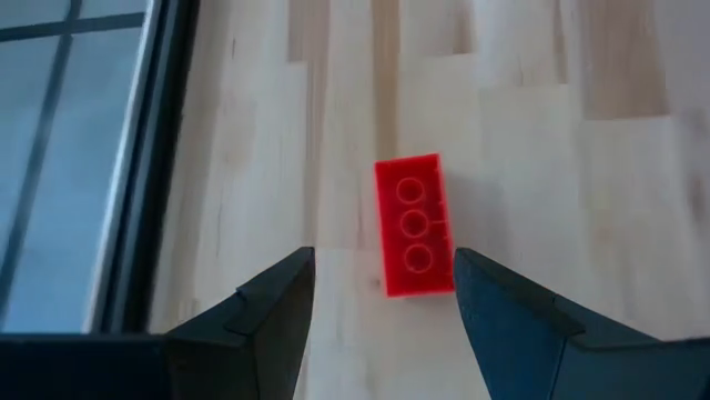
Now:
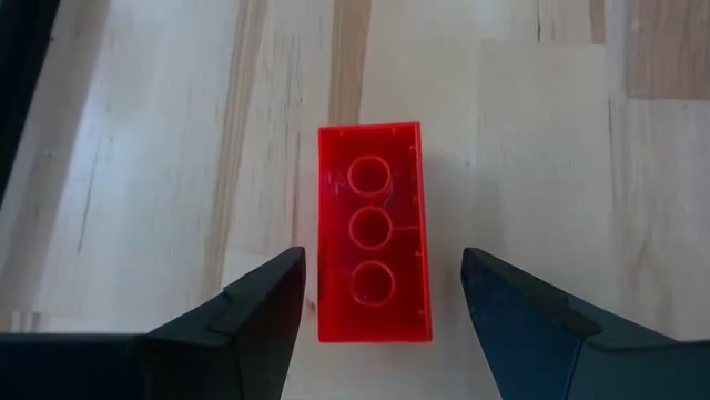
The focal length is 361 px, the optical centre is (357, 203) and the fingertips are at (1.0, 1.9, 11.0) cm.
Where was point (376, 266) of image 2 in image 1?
[420, 247]
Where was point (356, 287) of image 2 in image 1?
[408, 261]
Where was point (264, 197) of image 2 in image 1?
[338, 209]
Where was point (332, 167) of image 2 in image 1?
[384, 187]
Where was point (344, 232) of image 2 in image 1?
[397, 228]
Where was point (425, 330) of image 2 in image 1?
[454, 285]
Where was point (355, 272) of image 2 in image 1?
[406, 252]
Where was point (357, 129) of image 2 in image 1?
[399, 161]
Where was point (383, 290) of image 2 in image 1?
[425, 262]
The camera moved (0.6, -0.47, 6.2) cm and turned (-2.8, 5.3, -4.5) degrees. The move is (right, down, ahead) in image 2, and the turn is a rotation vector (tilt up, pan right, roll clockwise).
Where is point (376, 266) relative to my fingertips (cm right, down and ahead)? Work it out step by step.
Same point in image 1: (420, 247)
Lens distortion: small
With the camera's turn undone = (420, 247) rotated by (2.8, -5.3, 4.5) degrees = (383, 232)
Disparity in y = 232 - 266 = -34 px
Pixels from centre = 232 - 203 = 29 px
Depth = (focal length · move down - pixels from centre · move ahead) / disparity = (361 · (-0.47) - 29 · 6.2) / (-34) = (-169.67 - 179.8) / (-34) = -349.47 / (-34) = 10.3 cm
Right of the camera = (x - centre x) · depth / focal length = (376 - 357) · 10.3 / 361 = 0.5 cm
Down from the camera = (y - centre y) · depth / focal length = (266 - 203) · 10.3 / 361 = 1.8 cm
From the fingertips = (right, down, depth) - fingertips = (0.5, 1.8, 10.3) - (1.0, 1.9, 11.0) = (-0.5, -0.1, -0.7) cm
Between the fingers? yes
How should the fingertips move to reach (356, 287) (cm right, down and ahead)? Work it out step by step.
Same point in image 1: (408, 261)
Lens distortion: small
With the camera's turn undone = (408, 261) rotated by (2.8, -5.3, 4.5) degrees = (370, 245)
Disparity in y = 245 - 287 = -42 px
Pixels from centre = 245 - 203 = 42 px
Depth = (focal length · move down - pixels from centre · move ahead) / disparity = (361 · (-0.47) - 42 · 6.2) / (-42) = (-169.67 - 260.4) / (-42) = -430.07 / (-42) = 10.2 cm
Right of the camera = (x - centre x) · depth / focal length = (356 - 357) · 10.2 / 361 = 0.0 cm
Down from the camera = (y - centre y) · depth / focal length = (287 - 203) · 10.2 / 361 = 2.4 cm
From the fingertips = (right, down, depth) - fingertips = (0.0, 2.4, 10.2) - (1.0, 1.9, 11.0) = (-1.0, 0.5, -0.8) cm
Between the fingers? yes
